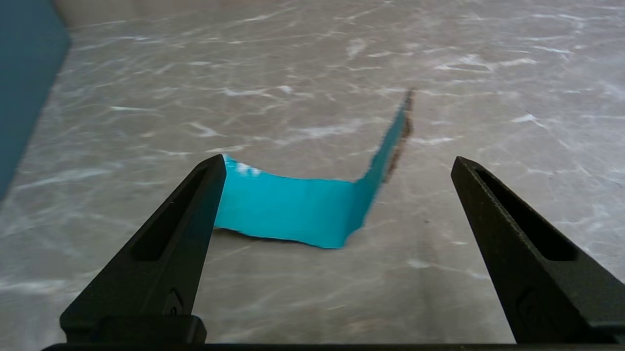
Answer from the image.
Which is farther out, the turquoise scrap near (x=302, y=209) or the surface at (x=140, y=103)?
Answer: The surface at (x=140, y=103).
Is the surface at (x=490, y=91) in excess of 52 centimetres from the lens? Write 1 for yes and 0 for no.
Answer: 0
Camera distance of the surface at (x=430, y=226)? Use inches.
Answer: ~5.8 inches.
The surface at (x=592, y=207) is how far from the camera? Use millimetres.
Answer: ~154 millimetres.
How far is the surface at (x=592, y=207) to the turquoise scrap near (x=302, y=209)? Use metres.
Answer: ~0.142 metres.
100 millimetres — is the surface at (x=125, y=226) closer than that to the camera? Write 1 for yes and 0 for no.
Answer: 0
